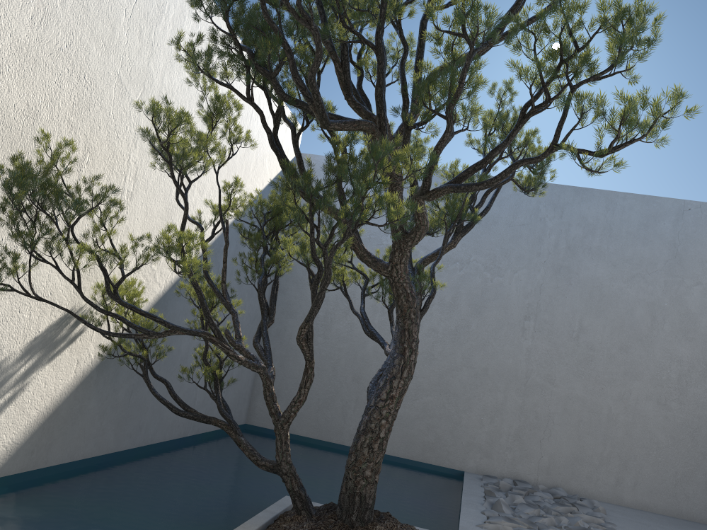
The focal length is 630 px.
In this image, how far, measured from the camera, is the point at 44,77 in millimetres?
2877

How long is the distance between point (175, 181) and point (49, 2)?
98 cm

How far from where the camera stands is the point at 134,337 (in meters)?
2.63

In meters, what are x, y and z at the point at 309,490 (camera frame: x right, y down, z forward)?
(-0.28, 1.46, 3.96)

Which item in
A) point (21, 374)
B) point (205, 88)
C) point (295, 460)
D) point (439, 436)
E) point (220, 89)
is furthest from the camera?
point (439, 436)

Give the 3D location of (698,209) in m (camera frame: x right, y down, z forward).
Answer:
(3.05, -0.49, 5.59)

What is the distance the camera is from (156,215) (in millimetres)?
3946

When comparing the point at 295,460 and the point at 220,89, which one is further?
the point at 295,460

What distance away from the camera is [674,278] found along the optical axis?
553 cm

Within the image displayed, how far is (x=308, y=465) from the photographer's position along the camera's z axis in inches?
187

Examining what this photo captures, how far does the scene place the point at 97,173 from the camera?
3.32 metres

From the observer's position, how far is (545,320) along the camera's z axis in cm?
568

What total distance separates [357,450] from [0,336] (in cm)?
169

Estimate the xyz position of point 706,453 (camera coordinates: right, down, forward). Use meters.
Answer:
(3.01, 1.60, 5.24)

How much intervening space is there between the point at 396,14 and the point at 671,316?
13.9ft

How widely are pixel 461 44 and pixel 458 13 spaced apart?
0.23 m

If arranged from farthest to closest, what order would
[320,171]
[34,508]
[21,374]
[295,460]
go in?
[320,171], [295,460], [21,374], [34,508]

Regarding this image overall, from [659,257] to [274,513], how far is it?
13.7 feet

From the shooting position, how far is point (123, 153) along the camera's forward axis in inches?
139

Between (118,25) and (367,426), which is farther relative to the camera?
(118,25)

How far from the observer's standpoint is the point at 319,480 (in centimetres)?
430

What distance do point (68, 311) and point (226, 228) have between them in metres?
0.94

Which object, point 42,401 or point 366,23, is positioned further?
point 366,23
